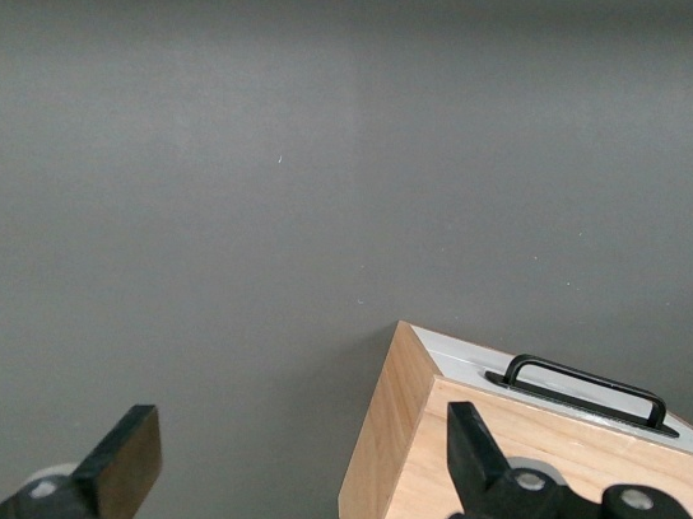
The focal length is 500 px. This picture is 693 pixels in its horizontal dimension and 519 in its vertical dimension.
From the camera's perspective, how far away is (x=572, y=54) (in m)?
0.601

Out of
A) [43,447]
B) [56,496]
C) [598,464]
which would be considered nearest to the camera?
[56,496]

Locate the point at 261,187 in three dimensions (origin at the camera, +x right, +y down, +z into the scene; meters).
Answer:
(-0.104, -0.089, 0.605)

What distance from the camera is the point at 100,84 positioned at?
58.3 cm

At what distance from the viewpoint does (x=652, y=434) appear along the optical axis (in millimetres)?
471

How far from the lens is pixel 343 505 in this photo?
621 millimetres

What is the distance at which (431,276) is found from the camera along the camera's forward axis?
0.626 metres

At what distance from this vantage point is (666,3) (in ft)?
1.964

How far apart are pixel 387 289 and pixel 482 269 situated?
12.2cm

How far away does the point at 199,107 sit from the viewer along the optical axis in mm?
591

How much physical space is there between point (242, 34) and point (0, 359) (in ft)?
1.667

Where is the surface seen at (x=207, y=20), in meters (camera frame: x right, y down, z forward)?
(-0.167, -0.286, 0.579)

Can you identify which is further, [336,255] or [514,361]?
[336,255]

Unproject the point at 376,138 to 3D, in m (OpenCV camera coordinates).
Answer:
(0.037, -0.149, 0.603)

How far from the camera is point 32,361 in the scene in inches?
24.32

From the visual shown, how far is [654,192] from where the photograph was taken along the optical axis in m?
0.625

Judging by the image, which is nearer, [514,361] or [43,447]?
[514,361]

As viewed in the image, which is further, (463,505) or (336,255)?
(336,255)

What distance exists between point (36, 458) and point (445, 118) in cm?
68.0

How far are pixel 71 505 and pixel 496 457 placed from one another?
94 mm

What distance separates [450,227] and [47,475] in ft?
1.816

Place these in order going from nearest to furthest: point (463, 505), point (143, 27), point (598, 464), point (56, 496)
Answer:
point (56, 496) → point (463, 505) → point (598, 464) → point (143, 27)

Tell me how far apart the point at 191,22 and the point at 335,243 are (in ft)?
1.043
